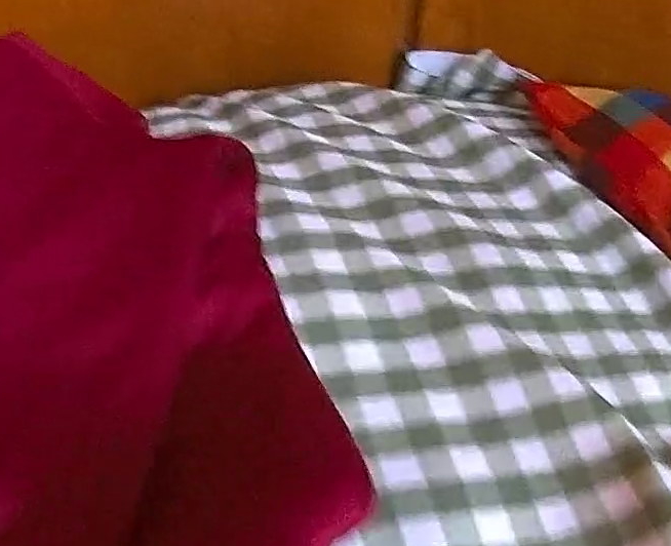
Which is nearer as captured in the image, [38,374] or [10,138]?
[38,374]

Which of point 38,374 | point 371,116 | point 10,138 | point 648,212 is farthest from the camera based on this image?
point 371,116

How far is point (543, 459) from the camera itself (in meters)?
0.233

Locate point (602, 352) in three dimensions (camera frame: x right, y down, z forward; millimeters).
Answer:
(133, 32, 289)

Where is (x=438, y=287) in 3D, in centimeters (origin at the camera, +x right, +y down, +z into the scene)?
(4.9, 0.6, 29.8)

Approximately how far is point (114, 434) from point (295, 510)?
0.217 feet

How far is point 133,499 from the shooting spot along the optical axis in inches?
6.53

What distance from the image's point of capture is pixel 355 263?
30.5cm

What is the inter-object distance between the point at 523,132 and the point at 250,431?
0.355 metres

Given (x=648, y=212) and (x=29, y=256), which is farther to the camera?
(x=648, y=212)

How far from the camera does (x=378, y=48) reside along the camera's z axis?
0.518m

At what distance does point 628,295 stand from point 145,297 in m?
0.257

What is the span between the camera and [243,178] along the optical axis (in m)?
0.309

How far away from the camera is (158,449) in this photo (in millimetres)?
186

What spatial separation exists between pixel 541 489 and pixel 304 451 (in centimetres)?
10.1

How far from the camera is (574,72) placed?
1.941 ft

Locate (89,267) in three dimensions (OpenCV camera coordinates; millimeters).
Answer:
(-97, -4, 239)

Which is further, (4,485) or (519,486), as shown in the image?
(519,486)

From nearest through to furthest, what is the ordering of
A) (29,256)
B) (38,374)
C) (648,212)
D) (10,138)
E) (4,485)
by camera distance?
(4,485) < (38,374) < (29,256) < (10,138) < (648,212)

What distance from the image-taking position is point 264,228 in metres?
0.315

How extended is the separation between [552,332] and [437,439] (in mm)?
98

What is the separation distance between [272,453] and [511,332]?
149mm

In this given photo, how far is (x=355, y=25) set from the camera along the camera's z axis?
1.637ft
